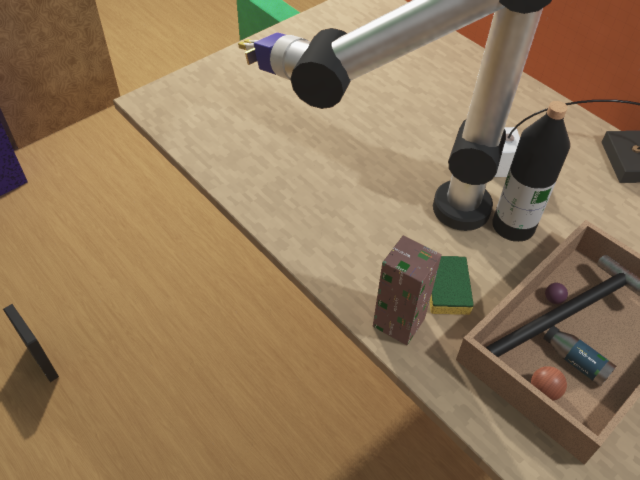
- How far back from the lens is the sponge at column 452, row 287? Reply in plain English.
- The depth at the sponge at column 452, row 287 is 1.25 m.
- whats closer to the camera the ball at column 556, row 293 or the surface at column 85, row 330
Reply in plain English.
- Between the ball at column 556, row 293 and the surface at column 85, row 330, the one closer to the camera is the ball at column 556, row 293.
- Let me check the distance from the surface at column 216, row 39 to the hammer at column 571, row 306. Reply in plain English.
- The vector from the surface at column 216, row 39 to the hammer at column 571, row 306 has a length of 2.62 m.
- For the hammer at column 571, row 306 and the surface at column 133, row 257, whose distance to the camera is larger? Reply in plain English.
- Of the hammer at column 571, row 306 and the surface at column 133, row 257, the one farther from the camera is the surface at column 133, row 257.
